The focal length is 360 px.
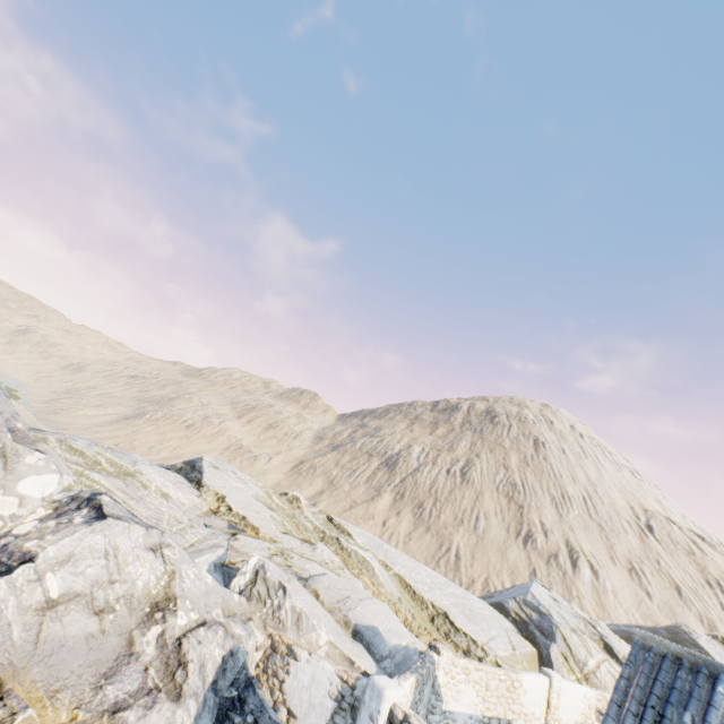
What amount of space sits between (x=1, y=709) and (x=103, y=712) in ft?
5.19

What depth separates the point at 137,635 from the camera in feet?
24.7

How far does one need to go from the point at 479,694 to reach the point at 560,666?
859cm

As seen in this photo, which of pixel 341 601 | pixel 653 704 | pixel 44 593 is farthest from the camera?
pixel 341 601

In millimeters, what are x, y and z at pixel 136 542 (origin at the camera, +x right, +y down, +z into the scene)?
(-5294, 4233, 8492)

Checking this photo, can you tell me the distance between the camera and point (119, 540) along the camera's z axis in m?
8.27

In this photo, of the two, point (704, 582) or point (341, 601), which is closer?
point (341, 601)

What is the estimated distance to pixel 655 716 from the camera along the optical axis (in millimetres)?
4531

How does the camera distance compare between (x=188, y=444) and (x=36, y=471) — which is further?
(x=188, y=444)

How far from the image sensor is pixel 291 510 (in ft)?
67.4

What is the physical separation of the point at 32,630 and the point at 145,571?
2.12 meters

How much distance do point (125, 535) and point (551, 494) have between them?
68.2 metres

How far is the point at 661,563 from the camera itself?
171 ft

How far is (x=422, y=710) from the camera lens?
39.0 ft

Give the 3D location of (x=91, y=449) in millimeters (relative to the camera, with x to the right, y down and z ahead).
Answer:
(-12045, 3898, 16094)

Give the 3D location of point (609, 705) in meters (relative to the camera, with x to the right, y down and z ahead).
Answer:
(3.28, 4.56, 4.81)

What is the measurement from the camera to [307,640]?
1012 centimetres

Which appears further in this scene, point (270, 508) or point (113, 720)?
point (270, 508)

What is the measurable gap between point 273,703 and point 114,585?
516cm

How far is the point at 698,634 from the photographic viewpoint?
92.9ft

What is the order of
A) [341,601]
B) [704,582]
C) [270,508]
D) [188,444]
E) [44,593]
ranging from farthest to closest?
1. [188,444]
2. [704,582]
3. [270,508]
4. [341,601]
5. [44,593]

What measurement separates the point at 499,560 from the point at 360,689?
46.8m

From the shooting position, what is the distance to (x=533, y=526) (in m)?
54.0
